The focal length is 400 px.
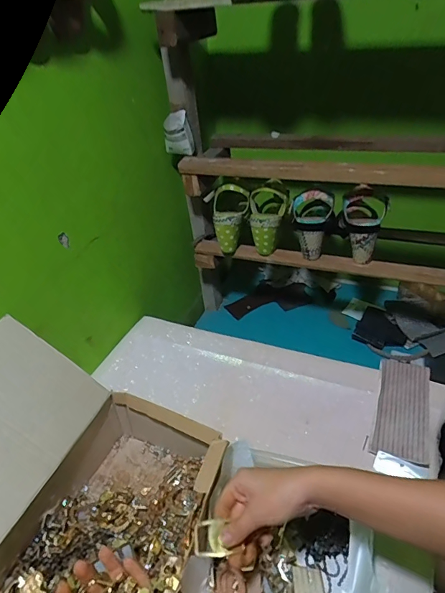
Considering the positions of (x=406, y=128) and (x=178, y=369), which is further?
(x=406, y=128)

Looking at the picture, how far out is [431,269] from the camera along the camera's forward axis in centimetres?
76.2

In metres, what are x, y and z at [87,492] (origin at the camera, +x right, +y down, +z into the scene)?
(-0.201, 0.292, 0.598)

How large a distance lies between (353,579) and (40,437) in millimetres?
423

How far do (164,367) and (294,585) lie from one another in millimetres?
420

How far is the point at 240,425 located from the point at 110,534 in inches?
9.91

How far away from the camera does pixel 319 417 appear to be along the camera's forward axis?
0.663m

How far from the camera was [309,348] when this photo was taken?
1.027m

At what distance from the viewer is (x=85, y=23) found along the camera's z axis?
62.0 cm

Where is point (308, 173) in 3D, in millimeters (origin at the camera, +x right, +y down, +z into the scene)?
(161, -229, 745)

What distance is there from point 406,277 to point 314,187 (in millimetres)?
250

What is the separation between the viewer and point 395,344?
94.6 centimetres

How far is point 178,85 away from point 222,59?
0.998 feet

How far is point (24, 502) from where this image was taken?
485 millimetres

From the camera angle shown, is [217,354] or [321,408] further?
[217,354]

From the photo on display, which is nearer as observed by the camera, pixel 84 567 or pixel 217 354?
pixel 84 567

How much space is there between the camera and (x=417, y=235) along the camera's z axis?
3.008 ft

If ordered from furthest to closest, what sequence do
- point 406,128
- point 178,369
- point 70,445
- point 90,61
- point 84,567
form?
point 406,128 → point 178,369 → point 90,61 → point 70,445 → point 84,567

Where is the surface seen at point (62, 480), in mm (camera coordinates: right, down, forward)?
(-226, 259, 564)

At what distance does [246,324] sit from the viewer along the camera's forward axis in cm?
108.6

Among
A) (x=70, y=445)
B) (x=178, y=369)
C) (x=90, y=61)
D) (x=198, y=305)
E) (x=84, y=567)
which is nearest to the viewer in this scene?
(x=84, y=567)

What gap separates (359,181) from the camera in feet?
2.377

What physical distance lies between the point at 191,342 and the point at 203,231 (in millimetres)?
300
